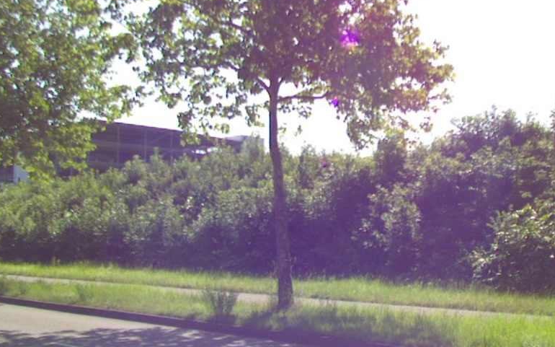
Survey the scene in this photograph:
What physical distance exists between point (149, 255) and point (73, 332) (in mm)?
22687

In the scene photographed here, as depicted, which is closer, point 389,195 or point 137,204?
point 389,195

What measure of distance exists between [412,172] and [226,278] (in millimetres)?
9197

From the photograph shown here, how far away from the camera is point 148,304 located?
54.1ft

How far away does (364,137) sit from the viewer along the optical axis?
712 inches

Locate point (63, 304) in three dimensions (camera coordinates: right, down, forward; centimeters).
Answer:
(-526, 313, 1774)

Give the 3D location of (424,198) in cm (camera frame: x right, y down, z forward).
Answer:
(574, 97, 2783)

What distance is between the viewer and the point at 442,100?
1687 cm

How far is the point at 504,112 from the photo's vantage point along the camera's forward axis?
2973 centimetres

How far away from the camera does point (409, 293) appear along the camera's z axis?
20.9 meters

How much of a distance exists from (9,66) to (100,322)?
12355 millimetres

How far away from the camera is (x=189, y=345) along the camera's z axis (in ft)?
37.5

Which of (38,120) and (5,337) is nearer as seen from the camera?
(5,337)

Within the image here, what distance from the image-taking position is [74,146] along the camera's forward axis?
89.5 ft

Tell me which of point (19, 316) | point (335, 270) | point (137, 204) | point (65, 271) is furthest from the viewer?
point (137, 204)

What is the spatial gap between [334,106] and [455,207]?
11.0 meters

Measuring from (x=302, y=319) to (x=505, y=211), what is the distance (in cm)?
1470

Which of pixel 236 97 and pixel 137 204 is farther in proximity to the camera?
pixel 137 204

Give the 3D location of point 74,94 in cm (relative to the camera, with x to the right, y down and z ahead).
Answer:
(-724, -272, 2626)

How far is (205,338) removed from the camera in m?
12.4

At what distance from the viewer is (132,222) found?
40.9 metres

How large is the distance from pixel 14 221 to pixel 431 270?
105ft

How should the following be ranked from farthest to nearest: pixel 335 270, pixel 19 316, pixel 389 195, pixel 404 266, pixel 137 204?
pixel 137 204, pixel 389 195, pixel 335 270, pixel 404 266, pixel 19 316
